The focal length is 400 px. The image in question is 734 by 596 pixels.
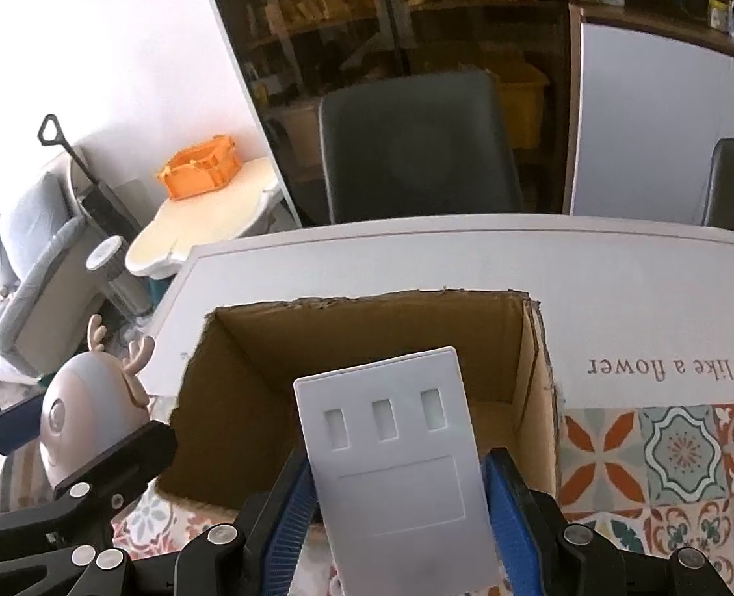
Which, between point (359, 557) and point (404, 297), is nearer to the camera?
point (359, 557)

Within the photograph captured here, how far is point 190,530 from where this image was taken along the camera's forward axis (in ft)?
1.072

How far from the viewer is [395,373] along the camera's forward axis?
10.9 centimetres

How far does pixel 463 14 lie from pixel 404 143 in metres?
0.450

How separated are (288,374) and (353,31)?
37.77 inches

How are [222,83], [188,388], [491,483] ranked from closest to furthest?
[491,483], [188,388], [222,83]

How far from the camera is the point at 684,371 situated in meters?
0.313

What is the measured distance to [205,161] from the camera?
4.324ft

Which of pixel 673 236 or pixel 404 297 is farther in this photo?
pixel 673 236

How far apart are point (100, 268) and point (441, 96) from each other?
1.311m

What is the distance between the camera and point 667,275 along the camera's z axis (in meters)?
0.401

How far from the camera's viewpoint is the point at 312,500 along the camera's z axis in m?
0.104

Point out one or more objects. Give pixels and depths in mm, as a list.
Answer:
- night light [81, 422]: 114 mm
- flat white USB hub [400, 481]: 102 mm

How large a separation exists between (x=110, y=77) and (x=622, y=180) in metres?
1.894

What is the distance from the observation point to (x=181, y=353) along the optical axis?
1.639 feet

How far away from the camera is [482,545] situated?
0.096 meters

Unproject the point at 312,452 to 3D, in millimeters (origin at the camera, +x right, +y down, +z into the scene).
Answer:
(-16, 43, 107)

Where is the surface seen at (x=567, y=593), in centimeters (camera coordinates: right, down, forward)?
(3.6, 5.3, 5.1)
